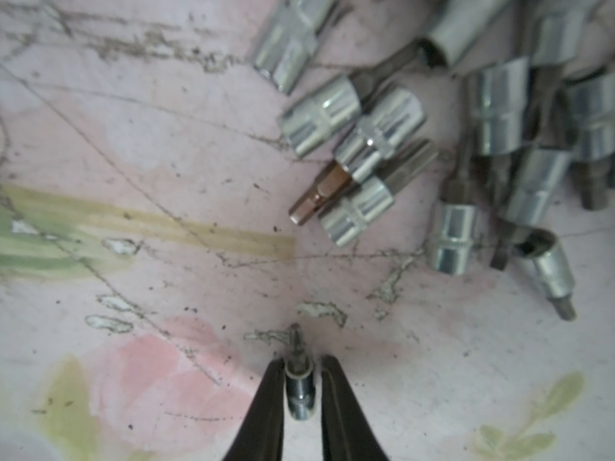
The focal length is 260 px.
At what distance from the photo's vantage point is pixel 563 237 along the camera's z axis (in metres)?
0.080

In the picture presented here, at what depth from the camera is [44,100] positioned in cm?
6.1

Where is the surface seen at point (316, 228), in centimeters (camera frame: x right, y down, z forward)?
(0.2, -0.1, 7.6)

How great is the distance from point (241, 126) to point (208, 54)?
16mm

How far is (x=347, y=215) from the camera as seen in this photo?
0.066 meters

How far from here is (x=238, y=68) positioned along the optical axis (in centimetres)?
6.0

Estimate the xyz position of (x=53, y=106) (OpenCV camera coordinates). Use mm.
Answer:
(-63, -29, 62)

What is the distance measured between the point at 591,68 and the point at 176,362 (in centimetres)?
14.4

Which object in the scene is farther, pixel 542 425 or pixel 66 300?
pixel 542 425

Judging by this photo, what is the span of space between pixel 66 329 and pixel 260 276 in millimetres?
71

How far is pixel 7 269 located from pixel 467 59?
14.1 cm

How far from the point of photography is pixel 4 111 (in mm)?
62

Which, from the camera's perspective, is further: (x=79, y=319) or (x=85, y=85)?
(x=79, y=319)

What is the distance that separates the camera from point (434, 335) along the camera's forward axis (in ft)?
0.303

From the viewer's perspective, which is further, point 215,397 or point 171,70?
point 215,397

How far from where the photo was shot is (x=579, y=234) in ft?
0.261

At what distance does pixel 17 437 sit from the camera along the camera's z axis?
4.21 inches
